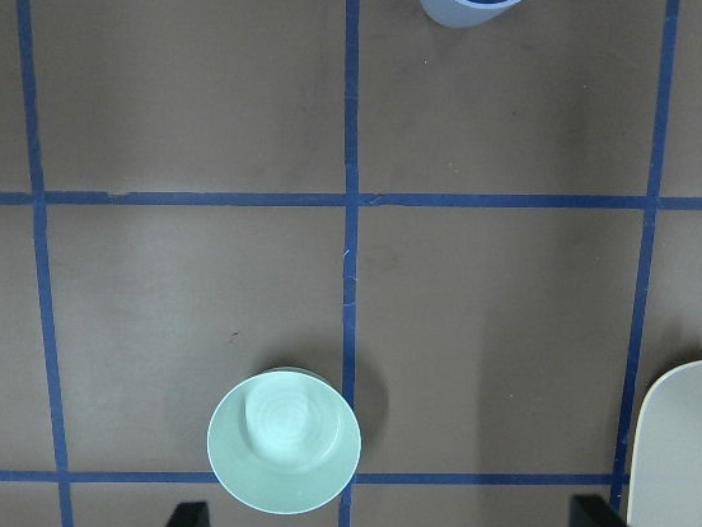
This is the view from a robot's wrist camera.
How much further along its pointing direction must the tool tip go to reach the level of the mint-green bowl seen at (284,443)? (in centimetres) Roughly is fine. around 33 centimetres
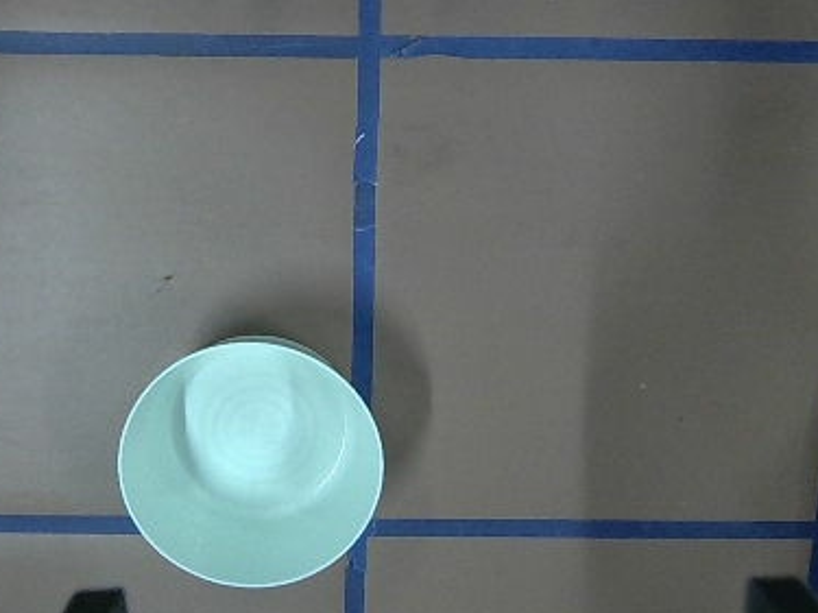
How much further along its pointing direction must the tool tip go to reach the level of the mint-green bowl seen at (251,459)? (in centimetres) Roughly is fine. around 33 centimetres
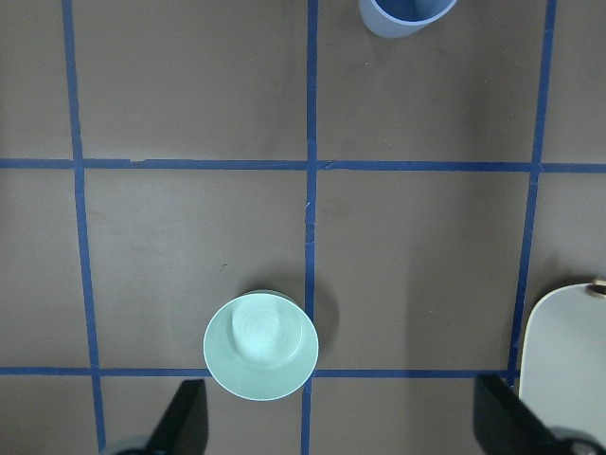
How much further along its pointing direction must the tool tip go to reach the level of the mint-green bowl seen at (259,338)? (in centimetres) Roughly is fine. around 33 centimetres
